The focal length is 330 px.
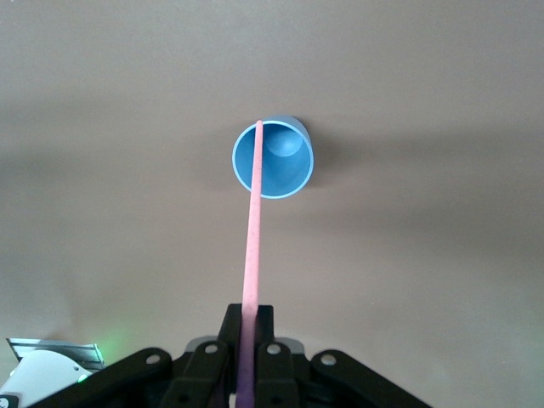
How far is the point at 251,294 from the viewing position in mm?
156

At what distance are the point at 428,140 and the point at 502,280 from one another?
0.237m

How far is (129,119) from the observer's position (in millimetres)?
430

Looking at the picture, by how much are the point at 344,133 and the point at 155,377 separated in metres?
0.354

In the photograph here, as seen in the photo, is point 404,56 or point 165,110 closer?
point 404,56

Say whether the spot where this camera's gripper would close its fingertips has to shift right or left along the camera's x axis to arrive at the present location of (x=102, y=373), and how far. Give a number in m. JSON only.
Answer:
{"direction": "left", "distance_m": 0.043}

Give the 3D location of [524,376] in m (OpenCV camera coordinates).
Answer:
(0.403, 0.275, 0.525)

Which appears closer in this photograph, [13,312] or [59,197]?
[59,197]

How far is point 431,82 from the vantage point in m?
0.366

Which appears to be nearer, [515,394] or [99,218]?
[99,218]

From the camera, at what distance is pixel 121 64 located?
402 millimetres

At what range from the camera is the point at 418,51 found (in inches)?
13.98

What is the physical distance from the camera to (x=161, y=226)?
0.494m

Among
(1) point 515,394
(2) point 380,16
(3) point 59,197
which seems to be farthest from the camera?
(1) point 515,394

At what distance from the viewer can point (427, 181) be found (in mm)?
413

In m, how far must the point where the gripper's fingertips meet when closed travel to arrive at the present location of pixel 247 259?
0.033

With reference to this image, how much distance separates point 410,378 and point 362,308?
6.87 inches

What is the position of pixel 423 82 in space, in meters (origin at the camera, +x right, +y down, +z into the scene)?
(0.168, -0.139, 0.367)

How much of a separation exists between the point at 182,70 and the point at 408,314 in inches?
18.54

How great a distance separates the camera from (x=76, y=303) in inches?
23.15

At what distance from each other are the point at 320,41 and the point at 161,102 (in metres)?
0.209

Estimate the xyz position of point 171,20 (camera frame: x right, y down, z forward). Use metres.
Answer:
(-0.118, -0.212, 0.375)

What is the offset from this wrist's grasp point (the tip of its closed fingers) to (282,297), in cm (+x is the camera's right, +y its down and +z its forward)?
(2.4, 8.7, 35.7)

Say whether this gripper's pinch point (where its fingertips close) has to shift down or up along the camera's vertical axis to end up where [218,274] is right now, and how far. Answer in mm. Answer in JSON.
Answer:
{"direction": "down", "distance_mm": 48}

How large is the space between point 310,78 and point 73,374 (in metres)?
0.703

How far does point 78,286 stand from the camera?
57.0 centimetres

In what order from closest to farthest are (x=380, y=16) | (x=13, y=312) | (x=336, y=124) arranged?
1. (x=380, y=16)
2. (x=336, y=124)
3. (x=13, y=312)
